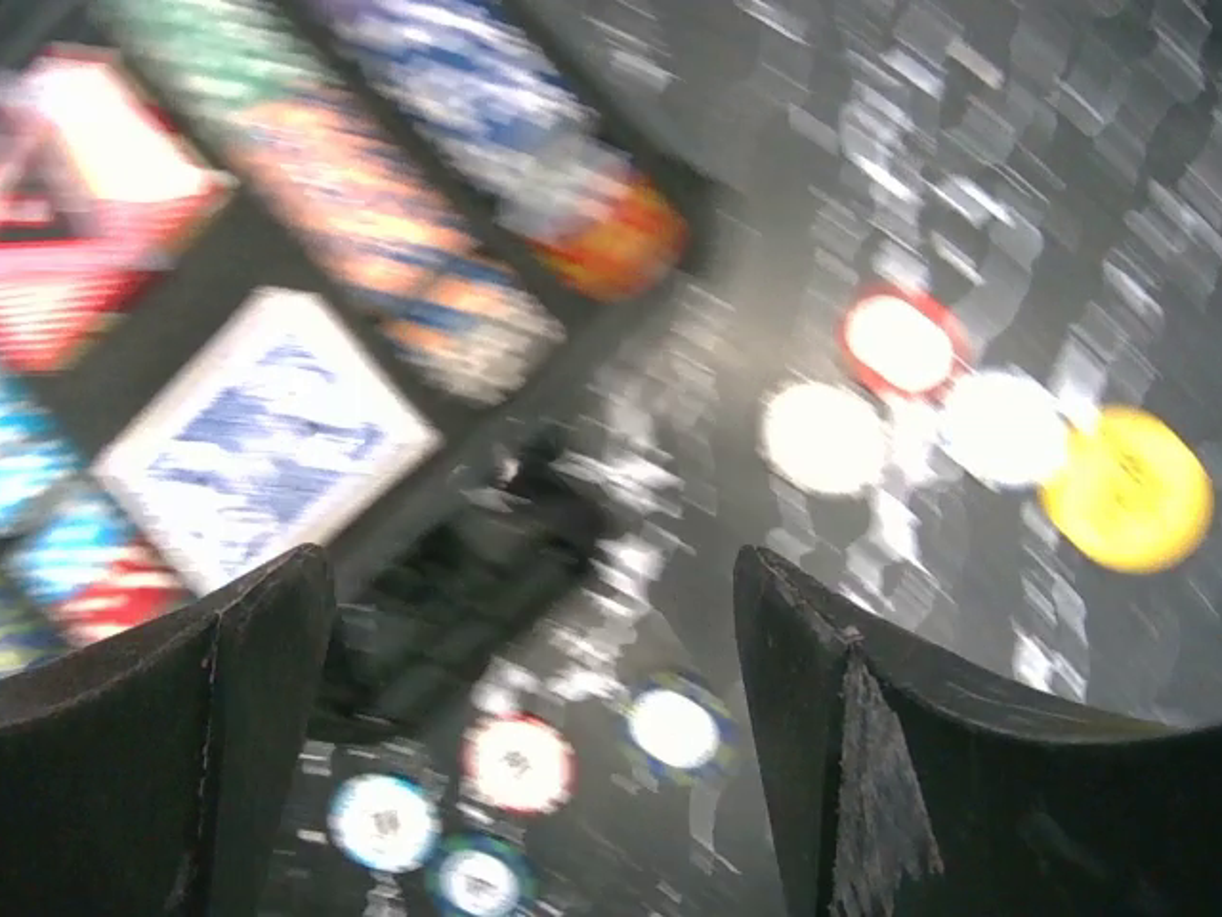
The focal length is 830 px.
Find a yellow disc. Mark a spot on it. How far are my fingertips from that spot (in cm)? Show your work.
Where the fingertips would meet: at (528, 565), depth ≈ 14.9 cm
Yellow disc: at (1125, 497), depth ≈ 29.1 cm
Forward = object depth − fingertip depth = 29.1 − 14.9 = 14.2 cm
Right of the fingertips ≈ 20.4 cm
Down from the fingertips ≈ -0.7 cm
Distance = √(forward² + right² + down²) = √(14.2² + 20.4² + (-0.7)²) = 24.9 cm
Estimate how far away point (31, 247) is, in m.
0.27
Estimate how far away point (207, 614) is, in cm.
10.7
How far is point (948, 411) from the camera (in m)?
0.30
